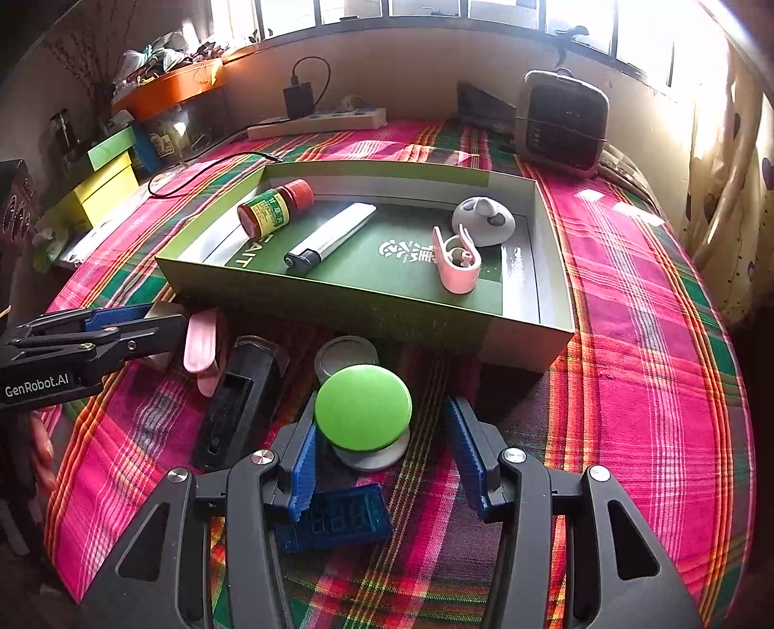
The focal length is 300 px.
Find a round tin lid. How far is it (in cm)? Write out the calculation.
Location: (343, 352)
Opposite edges: (314, 365), (374, 346)
Apparent size = √((374 - 314)² + (365 - 346)²) = 63 px
Real size ≈ 2.7 cm
Distance = focal length × real size / apparent size = 300 × 2.7 / 63 = 12.9 cm
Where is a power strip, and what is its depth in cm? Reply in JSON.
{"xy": [319, 123], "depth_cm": 41.0}
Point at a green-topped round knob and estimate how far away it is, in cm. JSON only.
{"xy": [363, 413], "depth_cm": 9.7}
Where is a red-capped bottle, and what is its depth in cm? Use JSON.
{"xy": [271, 210], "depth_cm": 19.5}
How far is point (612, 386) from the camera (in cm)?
12.3
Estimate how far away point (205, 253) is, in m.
0.196
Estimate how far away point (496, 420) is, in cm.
12.1
